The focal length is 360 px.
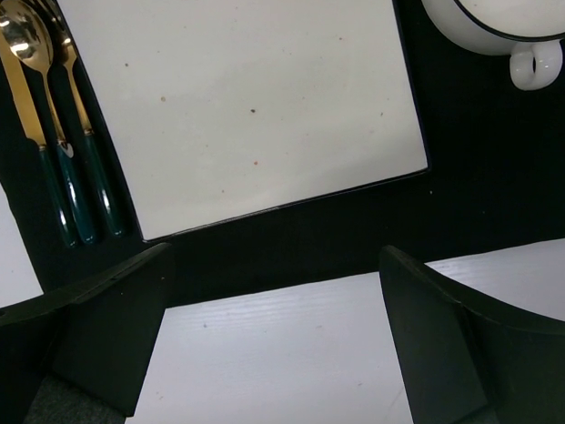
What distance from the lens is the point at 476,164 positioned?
23.4cm

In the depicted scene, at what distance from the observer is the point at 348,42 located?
224mm

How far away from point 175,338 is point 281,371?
0.323 ft

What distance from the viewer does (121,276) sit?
109mm

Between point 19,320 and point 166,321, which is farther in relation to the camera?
point 166,321

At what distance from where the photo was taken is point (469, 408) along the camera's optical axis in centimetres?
7.3

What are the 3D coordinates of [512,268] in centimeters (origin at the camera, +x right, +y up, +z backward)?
(16.9, -4.2, -25.6)

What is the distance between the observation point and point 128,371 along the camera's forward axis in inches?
4.42

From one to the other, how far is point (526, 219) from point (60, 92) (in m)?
0.350

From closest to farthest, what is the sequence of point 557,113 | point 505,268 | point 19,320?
point 19,320 < point 557,113 < point 505,268

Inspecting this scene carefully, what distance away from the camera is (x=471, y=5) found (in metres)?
0.212

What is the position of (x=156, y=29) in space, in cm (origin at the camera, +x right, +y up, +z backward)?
(-8.6, 12.5, -24.2)

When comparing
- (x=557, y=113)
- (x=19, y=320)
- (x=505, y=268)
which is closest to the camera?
(x=19, y=320)

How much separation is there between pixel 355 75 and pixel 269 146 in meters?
0.073

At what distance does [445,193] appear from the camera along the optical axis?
0.241 metres

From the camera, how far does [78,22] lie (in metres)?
0.242

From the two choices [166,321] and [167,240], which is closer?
[167,240]

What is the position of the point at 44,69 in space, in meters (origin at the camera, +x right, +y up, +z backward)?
(-0.179, 0.107, -0.267)

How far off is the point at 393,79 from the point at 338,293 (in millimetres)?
163

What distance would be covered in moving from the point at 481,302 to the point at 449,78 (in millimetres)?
186

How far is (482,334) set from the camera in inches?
2.60

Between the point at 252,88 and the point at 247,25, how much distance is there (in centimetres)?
4.0

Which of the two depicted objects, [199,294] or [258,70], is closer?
[258,70]
